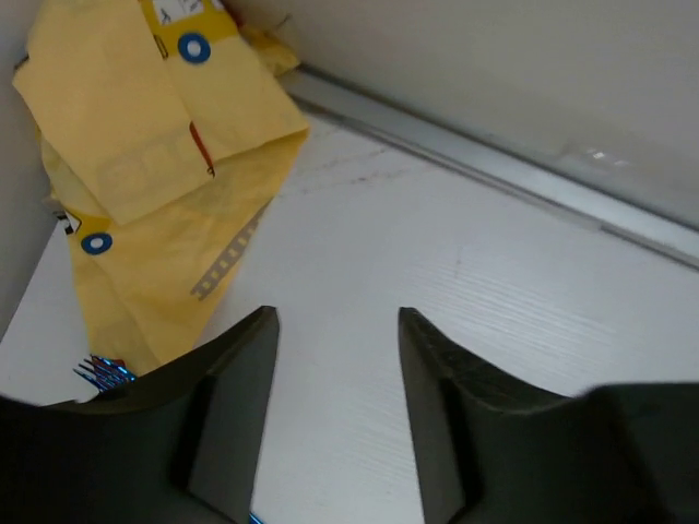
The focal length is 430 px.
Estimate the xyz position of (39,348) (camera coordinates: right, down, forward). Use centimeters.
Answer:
(-22.6, 5.8, 30.5)

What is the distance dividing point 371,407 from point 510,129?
0.23 m

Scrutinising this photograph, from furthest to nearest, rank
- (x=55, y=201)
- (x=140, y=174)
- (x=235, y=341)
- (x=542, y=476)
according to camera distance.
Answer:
(x=55, y=201), (x=140, y=174), (x=235, y=341), (x=542, y=476)

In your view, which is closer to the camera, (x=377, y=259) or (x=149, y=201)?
(x=149, y=201)

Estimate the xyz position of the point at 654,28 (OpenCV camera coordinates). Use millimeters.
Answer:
(133, -106, 187)

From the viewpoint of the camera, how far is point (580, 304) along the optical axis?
317 millimetres

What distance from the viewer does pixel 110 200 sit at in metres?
0.26

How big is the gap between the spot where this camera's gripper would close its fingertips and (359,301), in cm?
16.5

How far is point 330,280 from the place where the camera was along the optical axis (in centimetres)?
31.4

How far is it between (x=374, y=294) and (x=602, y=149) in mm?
186

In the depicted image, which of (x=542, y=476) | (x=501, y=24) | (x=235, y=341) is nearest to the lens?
(x=542, y=476)

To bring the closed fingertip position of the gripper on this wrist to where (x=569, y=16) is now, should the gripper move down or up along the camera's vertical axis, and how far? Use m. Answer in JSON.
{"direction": "up", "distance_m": 0.134}

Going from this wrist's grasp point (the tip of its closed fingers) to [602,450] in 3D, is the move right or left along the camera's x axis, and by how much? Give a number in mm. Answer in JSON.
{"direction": "right", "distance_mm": 28}

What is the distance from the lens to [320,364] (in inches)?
12.16

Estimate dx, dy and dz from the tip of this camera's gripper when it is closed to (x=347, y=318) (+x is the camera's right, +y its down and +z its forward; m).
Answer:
(0.002, 0.020, 0.163)

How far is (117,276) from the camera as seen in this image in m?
0.29

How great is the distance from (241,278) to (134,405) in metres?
0.25

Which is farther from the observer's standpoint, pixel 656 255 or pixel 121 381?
pixel 656 255

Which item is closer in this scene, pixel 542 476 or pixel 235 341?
pixel 542 476

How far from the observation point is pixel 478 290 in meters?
0.32

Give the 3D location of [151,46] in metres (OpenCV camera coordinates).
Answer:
(-0.116, -0.128, 0.245)

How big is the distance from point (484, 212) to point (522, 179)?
0.04 m

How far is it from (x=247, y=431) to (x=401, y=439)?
220 mm

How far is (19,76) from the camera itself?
23.1 centimetres

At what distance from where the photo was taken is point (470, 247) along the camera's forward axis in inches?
12.56

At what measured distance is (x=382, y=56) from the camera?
28.8 cm

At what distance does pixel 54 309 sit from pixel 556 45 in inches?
14.34
